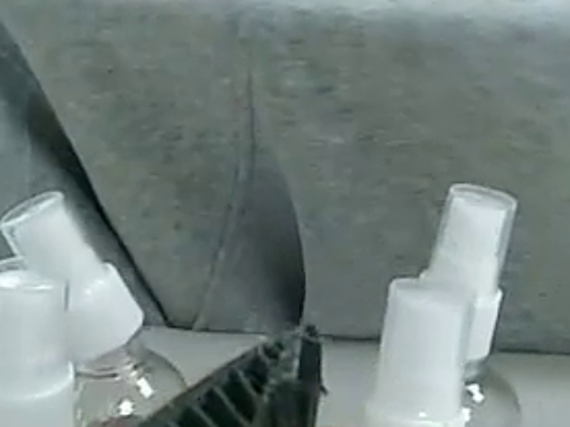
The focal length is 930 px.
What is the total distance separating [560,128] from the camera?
0.949ft

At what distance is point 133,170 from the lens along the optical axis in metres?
0.402

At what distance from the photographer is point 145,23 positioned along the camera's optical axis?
347 mm

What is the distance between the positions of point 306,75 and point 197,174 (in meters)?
0.092

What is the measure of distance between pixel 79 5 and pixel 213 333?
0.171m

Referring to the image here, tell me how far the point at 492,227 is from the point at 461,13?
85mm

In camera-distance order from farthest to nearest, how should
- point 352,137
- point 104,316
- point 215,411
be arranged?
1. point 352,137
2. point 104,316
3. point 215,411

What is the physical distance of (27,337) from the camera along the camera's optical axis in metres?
0.204

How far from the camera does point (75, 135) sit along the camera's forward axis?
0.404 metres

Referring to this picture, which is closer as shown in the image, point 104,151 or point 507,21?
point 507,21

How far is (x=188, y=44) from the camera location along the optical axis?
13.46 inches

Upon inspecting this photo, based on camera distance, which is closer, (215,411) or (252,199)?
(215,411)

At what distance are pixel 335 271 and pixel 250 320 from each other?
75 millimetres

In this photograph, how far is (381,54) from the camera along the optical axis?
0.980 feet

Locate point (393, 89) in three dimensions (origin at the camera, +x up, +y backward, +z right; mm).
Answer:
(41, -306, 36)

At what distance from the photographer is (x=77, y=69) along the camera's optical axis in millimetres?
379

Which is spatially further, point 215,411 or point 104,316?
point 104,316

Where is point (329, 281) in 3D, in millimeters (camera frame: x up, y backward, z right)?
(-29, -389, 19)

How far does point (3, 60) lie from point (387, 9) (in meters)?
0.197

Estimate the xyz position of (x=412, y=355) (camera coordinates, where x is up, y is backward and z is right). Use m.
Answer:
(-0.031, -0.198, 0.027)

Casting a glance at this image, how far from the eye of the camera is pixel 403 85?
11.95 inches

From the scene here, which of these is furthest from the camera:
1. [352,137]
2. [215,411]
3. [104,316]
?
[352,137]
